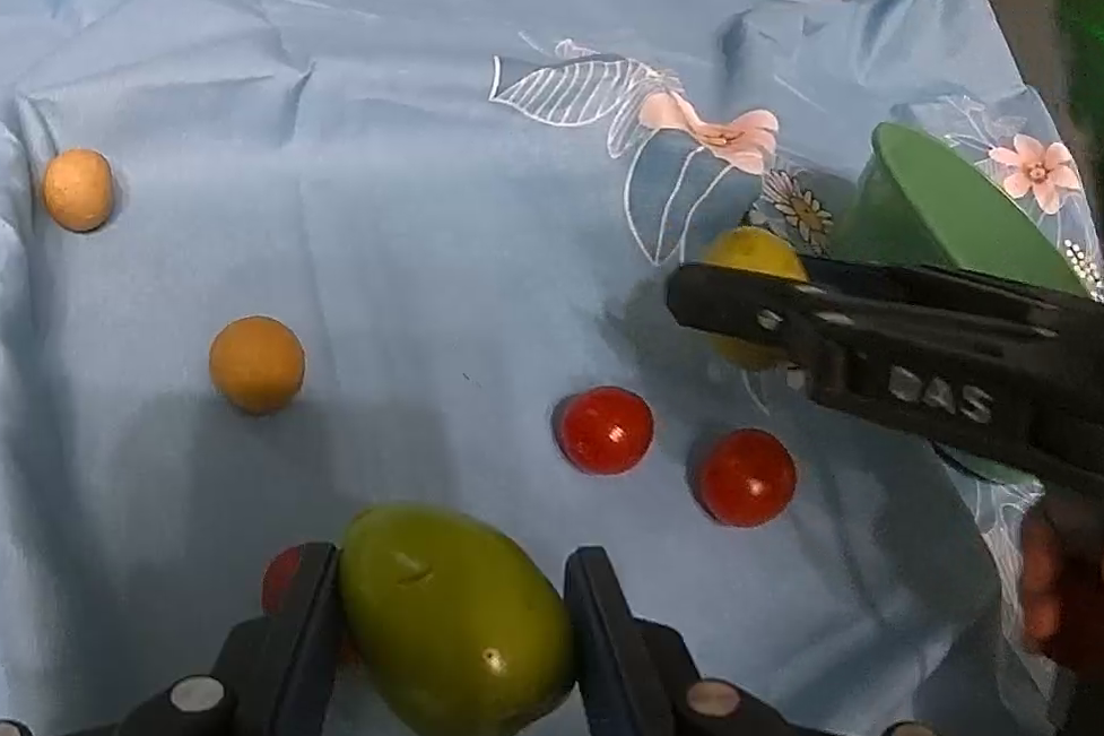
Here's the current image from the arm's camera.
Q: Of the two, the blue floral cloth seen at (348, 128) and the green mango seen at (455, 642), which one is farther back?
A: the blue floral cloth
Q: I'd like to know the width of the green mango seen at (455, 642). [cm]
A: about 3.1 cm
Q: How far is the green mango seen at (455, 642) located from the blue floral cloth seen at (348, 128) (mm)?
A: about 217 mm
